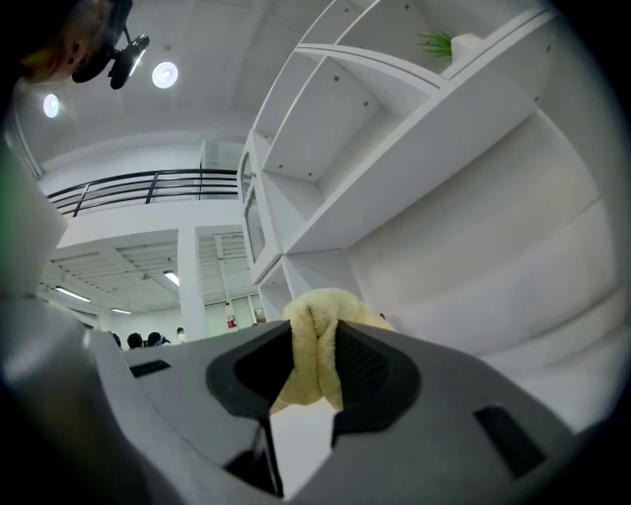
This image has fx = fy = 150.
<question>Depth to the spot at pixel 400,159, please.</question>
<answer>171mm.</answer>
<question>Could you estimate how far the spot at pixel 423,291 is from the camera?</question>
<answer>351mm.</answer>
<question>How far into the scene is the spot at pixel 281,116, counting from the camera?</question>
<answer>532mm.</answer>
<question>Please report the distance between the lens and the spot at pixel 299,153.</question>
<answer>448mm.</answer>
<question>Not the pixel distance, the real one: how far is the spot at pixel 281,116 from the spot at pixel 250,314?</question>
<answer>7195mm.</answer>
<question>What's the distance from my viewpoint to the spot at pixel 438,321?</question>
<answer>314mm.</answer>
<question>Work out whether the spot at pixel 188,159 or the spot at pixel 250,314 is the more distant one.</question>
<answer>The spot at pixel 250,314.</answer>
